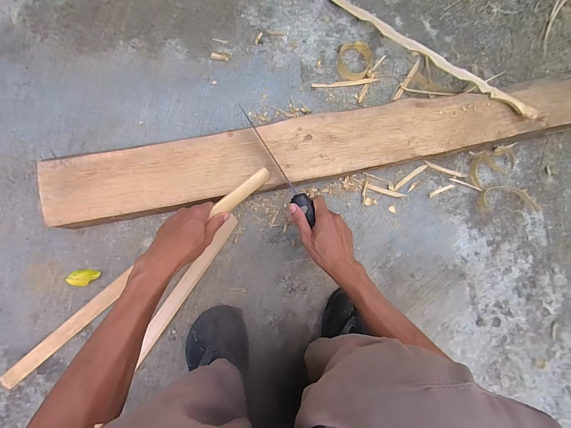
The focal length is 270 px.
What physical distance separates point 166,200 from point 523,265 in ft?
2.465

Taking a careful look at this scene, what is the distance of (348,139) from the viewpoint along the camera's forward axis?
1.694 ft

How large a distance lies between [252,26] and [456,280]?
0.681 m

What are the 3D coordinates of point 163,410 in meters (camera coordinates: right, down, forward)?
(-0.073, 0.118, 0.163)

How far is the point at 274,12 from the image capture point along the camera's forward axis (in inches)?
22.56

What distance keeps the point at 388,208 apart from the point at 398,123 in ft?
0.550

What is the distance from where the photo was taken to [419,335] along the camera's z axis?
349 mm

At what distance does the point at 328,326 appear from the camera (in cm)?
51.6

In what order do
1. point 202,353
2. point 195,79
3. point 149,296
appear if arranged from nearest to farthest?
point 149,296 < point 202,353 < point 195,79

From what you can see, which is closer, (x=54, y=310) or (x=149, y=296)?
(x=149, y=296)

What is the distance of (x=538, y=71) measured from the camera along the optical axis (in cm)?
61.9

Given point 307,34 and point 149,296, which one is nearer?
point 149,296

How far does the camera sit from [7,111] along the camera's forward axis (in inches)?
19.88

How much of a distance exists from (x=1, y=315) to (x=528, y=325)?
1026 mm

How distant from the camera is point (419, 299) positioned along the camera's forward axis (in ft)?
1.835

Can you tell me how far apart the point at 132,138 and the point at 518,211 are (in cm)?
82.7

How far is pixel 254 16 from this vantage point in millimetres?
566

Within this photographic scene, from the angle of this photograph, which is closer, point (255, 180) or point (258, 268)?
point (255, 180)

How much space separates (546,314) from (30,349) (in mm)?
1019

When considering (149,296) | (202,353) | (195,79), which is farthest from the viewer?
(195,79)

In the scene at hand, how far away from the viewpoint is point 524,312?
1.909 ft

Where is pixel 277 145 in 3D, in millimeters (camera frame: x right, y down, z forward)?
(-15, -127, 501)

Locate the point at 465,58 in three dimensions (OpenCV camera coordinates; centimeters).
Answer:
(40.4, -34.8, 60.8)
